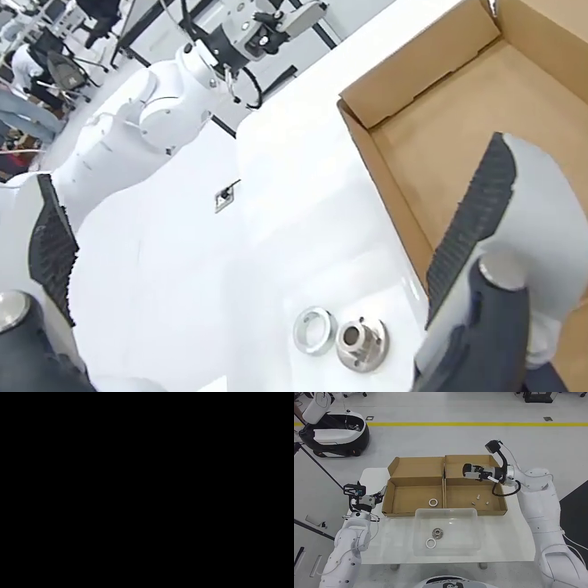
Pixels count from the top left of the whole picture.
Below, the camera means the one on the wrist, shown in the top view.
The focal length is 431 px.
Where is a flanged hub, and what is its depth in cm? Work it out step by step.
Pixel: (361, 344)
Edge pixels: (335, 344), (389, 344)
Apparent size = 389 - 335 = 54 px
True size ≈ 5.1 cm
Depth = focal length × true size / apparent size = 431 × 5.1 / 54 = 40.7 cm
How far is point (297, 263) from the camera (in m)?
0.54
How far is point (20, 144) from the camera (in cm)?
465.3
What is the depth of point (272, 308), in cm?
51.5
